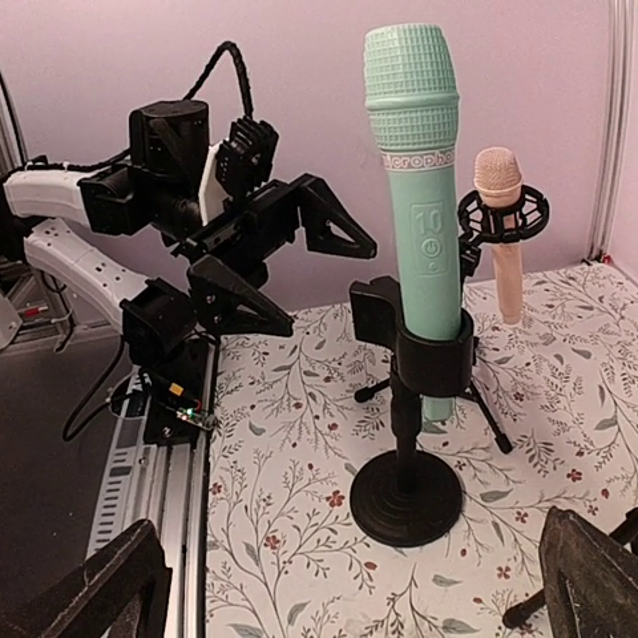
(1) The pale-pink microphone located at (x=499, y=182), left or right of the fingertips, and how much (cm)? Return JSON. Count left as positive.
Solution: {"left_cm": -14.3}
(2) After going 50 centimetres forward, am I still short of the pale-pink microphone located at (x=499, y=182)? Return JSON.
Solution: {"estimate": false}
